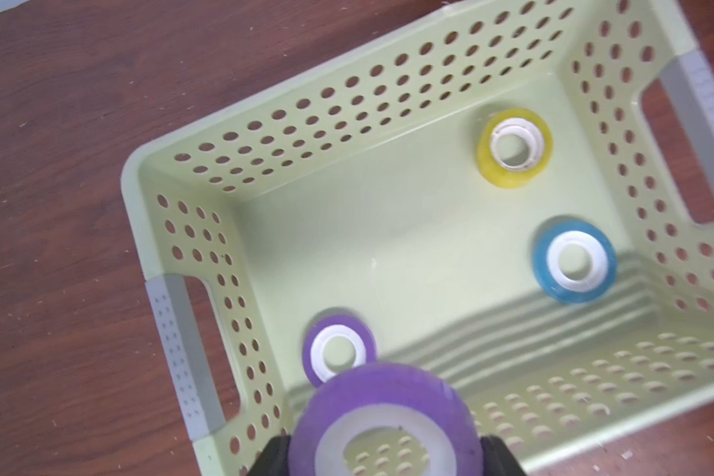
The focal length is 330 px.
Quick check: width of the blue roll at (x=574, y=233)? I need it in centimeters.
5.8 cm
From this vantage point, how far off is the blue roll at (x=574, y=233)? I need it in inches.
9.3 in
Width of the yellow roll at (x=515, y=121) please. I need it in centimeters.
4.9 cm
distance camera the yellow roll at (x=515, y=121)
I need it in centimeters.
23.8 cm
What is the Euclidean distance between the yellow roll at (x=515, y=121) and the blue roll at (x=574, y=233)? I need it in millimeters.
87 mm
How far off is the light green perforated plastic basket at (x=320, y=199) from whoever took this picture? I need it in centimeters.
25.3 cm
